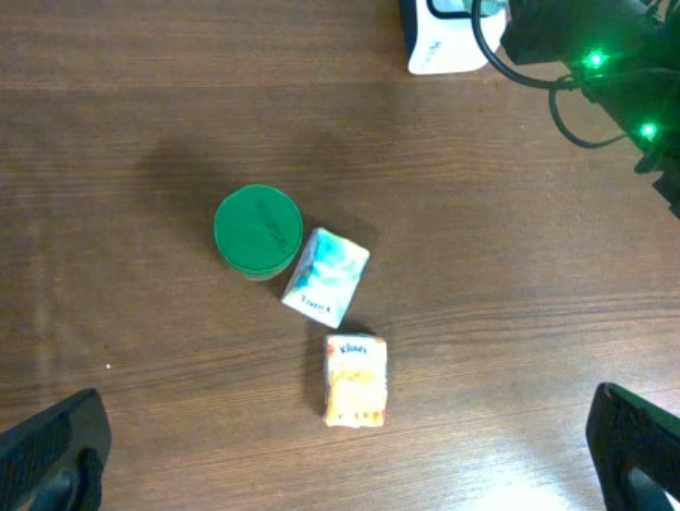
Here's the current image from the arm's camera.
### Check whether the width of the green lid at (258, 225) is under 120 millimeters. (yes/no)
Yes

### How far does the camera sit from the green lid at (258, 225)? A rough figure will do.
About 14 inches.

